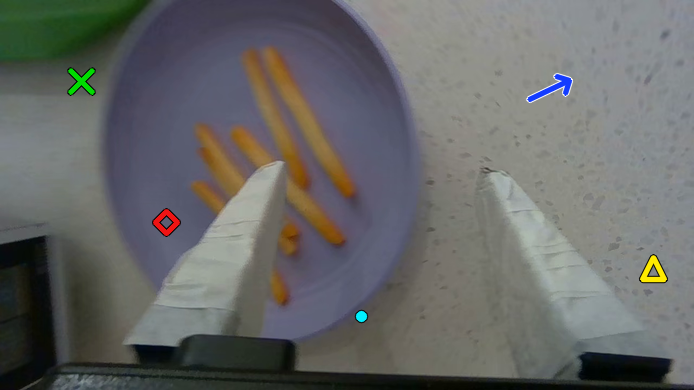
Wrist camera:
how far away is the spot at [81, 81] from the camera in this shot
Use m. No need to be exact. It's 0.26 m away.
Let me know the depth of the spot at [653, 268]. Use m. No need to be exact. I'd estimate 0.16 m.
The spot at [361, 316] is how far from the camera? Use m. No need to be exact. Maybe 0.21 m.
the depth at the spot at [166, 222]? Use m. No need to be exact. It's roughly 0.24 m from the lens.
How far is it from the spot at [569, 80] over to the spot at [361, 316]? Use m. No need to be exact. About 0.17 m, straight-line.
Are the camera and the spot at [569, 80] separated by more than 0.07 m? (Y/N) Y
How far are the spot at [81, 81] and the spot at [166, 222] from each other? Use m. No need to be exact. roughly 0.13 m
